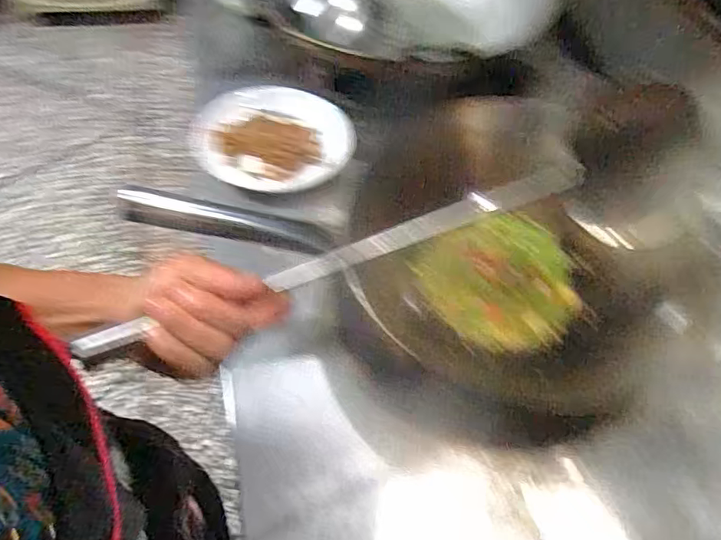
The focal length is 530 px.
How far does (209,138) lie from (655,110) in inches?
22.94

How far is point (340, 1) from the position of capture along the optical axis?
2.428ft

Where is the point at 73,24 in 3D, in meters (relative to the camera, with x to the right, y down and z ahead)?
(-0.943, -0.807, 1.738)

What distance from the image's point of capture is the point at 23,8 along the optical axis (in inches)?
65.71

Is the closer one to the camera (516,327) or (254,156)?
(516,327)

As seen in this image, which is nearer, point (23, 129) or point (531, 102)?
point (531, 102)

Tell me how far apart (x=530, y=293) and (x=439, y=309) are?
112mm

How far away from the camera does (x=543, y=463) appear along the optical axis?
507mm

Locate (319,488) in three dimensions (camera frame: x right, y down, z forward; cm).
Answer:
(-3.8, 20.4, 49.6)

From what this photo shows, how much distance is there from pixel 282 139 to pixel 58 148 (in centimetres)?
120.8

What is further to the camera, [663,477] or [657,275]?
[657,275]

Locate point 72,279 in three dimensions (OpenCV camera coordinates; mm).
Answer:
(-187, 6, 344)

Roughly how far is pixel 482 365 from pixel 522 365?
0.137 ft

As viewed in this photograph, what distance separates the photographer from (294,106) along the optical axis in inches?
28.54

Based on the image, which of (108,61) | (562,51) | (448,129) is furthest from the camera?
(108,61)

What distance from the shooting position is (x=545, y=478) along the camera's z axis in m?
0.50

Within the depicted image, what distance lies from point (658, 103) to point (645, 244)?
0.21 m

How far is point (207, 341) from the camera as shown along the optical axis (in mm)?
319

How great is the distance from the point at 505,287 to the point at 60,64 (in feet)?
5.78

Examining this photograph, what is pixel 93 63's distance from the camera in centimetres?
176.5

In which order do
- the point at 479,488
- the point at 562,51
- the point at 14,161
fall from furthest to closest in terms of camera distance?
the point at 14,161
the point at 562,51
the point at 479,488

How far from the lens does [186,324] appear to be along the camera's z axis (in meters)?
0.32

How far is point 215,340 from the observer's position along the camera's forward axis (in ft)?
1.05
